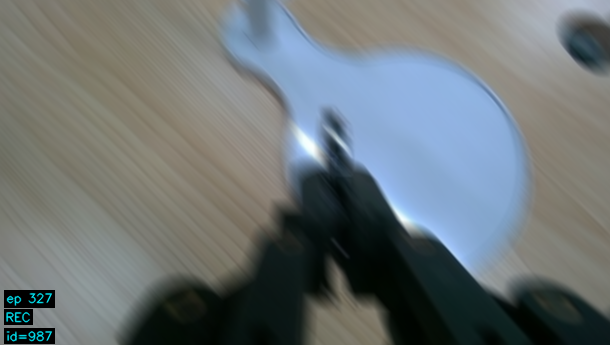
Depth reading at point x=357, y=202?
Maybe 8.5 centimetres.
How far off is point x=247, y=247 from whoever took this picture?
21.5 centimetres.
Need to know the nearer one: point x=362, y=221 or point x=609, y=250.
Pretty sure it's point x=362, y=221.
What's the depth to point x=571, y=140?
Looks like 23.9 centimetres.
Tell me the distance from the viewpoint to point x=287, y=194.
Its depth is about 22.4 centimetres.
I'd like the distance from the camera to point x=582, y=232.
22.4 centimetres, roughly.
